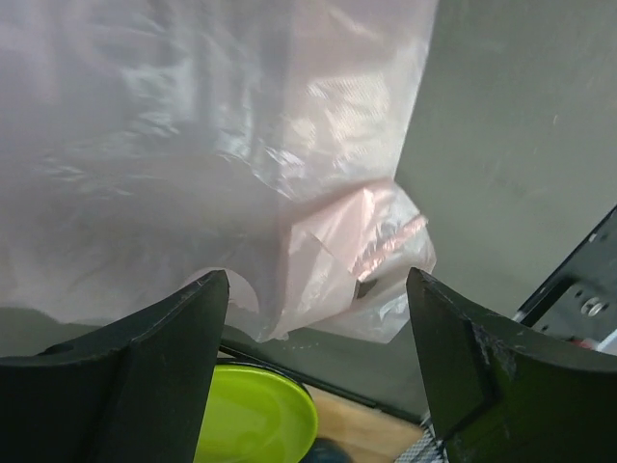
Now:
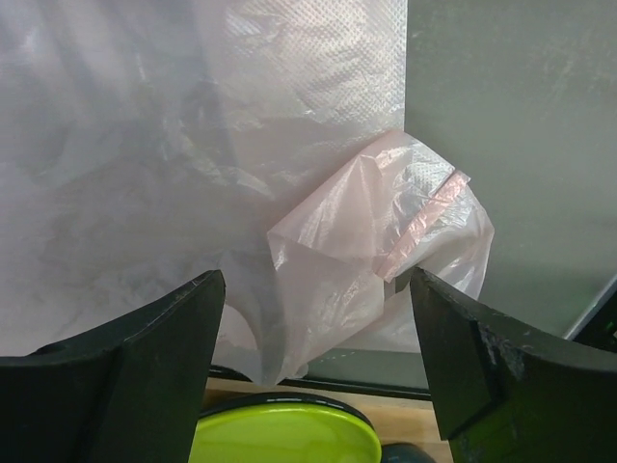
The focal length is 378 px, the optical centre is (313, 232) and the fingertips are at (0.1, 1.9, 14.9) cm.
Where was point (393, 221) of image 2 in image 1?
[373, 239]
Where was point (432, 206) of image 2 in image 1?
[400, 235]
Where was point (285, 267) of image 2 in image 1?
[296, 255]
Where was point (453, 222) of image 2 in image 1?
[411, 249]
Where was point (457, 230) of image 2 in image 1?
[413, 255]
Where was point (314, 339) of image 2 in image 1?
[301, 313]
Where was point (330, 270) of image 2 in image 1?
[325, 263]
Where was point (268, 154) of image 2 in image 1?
[304, 173]
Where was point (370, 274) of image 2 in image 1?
[349, 273]
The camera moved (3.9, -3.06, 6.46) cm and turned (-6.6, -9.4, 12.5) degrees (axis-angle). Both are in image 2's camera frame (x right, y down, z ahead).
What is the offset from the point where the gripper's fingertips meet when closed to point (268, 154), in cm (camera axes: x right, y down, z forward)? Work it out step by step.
Same point in image 1: (304, 173)
Lens distortion: small
With the camera's turn undone = (304, 173) rotated by (6.6, 9.4, -12.5) degrees = (349, 124)
Shift in x = 349 - 268 = 81 px
Pixels from centre = 349 - 313 = 36 px
Depth = (focal length * move right - pixels from centre * move ahead) / shift = (378 * 3.9 - 36 * 6.46) / 81 = (1474.2 - 232.56) / 81 = 1241.64 / 81 = 15.3 cm
Right of the camera = (x - centre x) * depth / focal length = (268 - 313) * 15.3 / 378 = -1.8 cm
Down from the camera = (y - centre y) * depth / focal length = (154 - 232) * 15.3 / 378 = -3.2 cm
From the fingertips = (right, down, depth) - fingertips = (-1.8, -3.2, 15.3) - (0.1, 1.9, 14.9) = (-1.9, -5.1, 0.4) cm
Between the fingers? no
